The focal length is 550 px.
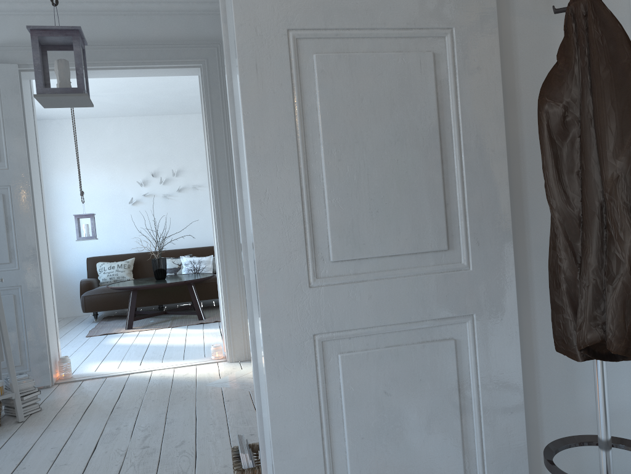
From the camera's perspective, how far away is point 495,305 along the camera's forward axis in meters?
1.40

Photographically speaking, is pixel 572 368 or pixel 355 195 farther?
pixel 572 368

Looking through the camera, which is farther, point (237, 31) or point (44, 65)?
point (44, 65)

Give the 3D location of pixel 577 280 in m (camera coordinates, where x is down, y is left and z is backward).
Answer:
(0.07, -0.53, -1.10)

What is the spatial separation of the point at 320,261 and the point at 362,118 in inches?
14.1

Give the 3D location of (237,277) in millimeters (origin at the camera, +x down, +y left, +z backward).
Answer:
(239, 614, -4302)

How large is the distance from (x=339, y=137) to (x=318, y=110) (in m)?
0.08

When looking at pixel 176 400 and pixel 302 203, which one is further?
pixel 176 400

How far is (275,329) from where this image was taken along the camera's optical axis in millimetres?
1282

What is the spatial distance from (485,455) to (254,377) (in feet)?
2.22

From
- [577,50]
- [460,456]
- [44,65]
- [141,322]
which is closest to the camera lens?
[577,50]

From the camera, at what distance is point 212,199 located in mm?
4291

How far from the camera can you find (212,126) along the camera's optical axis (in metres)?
4.24

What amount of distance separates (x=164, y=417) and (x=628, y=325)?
106 inches

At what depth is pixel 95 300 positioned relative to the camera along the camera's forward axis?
6.97 metres

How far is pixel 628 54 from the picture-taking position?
3.37 ft

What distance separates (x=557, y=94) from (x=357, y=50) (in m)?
0.48

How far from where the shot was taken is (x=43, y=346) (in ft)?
13.1

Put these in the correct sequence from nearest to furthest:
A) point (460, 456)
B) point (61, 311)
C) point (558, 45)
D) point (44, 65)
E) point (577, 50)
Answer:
point (577, 50)
point (460, 456)
point (558, 45)
point (44, 65)
point (61, 311)

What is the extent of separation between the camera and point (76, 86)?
99.4 inches

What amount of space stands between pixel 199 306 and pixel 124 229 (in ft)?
7.24

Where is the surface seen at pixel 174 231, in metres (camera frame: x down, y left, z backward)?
(-0.23, 2.09, -8.10)

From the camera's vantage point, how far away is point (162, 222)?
8.06 m
